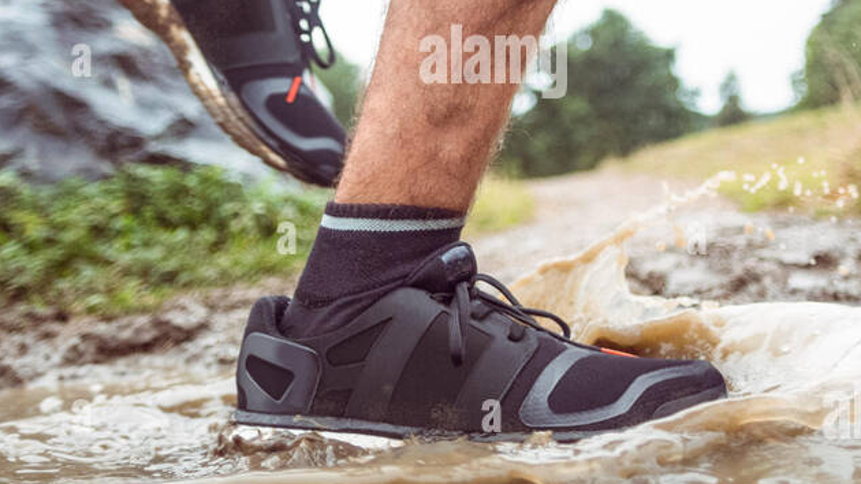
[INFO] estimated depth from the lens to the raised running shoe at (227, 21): 0.829 m
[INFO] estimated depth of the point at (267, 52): 0.834 m
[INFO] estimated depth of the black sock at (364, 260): 0.598 m
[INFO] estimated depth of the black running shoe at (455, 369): 0.580 m
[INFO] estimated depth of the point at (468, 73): 0.597 m
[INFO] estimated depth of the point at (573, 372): 0.579 m
